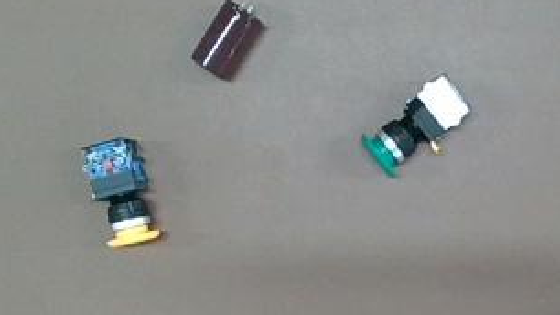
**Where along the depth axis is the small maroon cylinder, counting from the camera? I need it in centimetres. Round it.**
51 cm.

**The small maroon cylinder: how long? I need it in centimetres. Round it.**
5 cm.

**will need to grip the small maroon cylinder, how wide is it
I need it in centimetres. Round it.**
3 cm.

